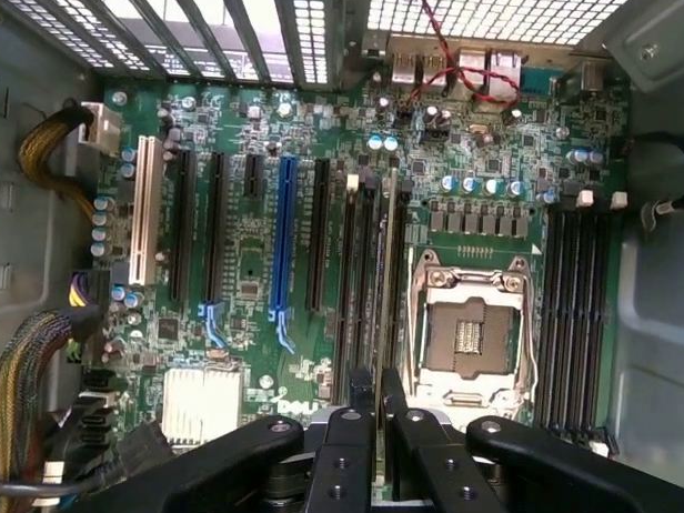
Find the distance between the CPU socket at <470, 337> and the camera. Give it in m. 0.26 m
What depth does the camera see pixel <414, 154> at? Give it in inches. 10 in
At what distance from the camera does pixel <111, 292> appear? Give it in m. 0.25 m
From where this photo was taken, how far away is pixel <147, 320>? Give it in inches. 10 in
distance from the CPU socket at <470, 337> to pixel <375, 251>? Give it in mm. 77 mm
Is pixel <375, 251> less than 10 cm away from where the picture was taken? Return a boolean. False
